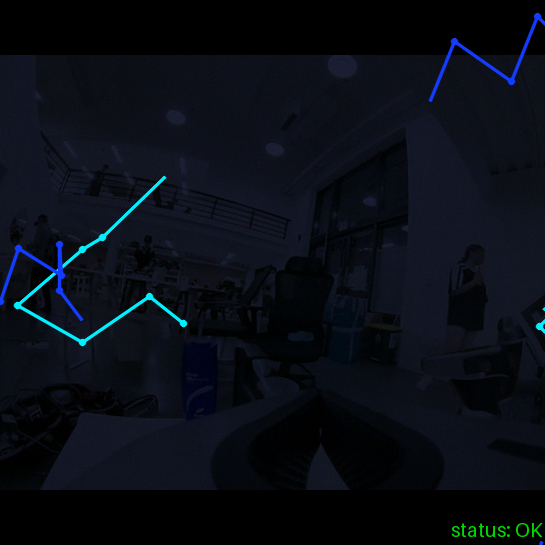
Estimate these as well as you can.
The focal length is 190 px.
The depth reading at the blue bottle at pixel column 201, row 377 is 0.26 m.
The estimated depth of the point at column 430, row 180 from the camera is 2.15 m.
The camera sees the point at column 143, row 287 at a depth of 3.66 m.
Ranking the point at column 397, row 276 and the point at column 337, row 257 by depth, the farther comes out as the point at column 337, row 257.
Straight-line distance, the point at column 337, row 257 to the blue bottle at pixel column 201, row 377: 4.45 m.
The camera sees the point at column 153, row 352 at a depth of 1.76 m.
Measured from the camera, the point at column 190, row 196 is 5.32 m away.
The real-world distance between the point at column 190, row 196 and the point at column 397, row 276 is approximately 5.60 m.
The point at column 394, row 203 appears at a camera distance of 3.11 m.
